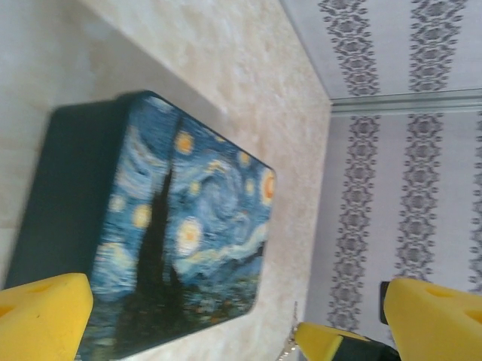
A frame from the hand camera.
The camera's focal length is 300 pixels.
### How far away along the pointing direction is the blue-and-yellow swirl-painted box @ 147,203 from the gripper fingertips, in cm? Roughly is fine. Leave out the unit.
6

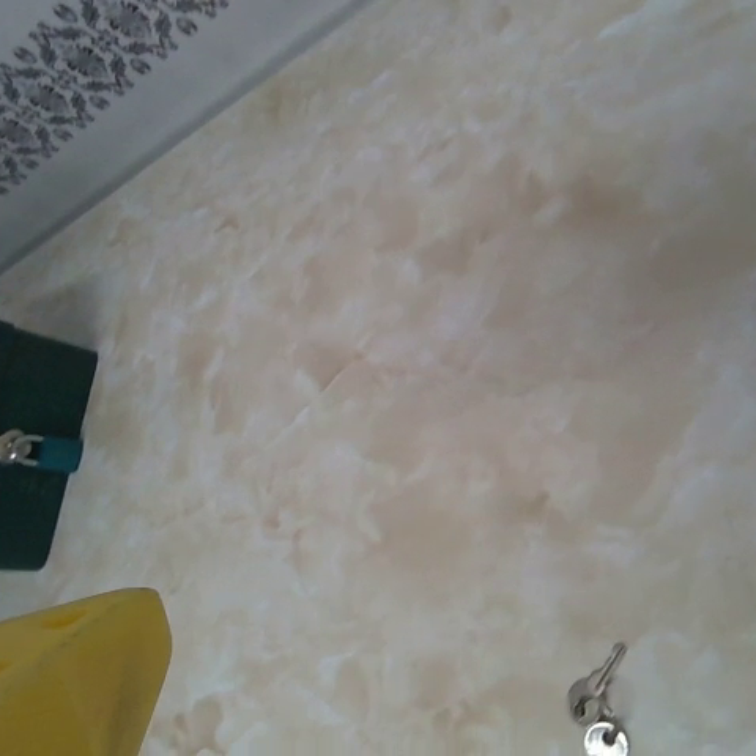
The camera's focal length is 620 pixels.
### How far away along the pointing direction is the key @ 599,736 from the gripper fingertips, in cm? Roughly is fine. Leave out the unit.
7

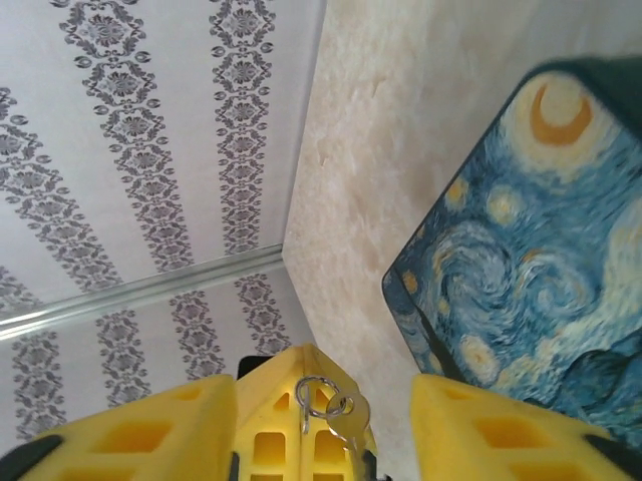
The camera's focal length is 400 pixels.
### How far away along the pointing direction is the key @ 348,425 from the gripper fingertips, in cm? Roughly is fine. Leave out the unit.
2

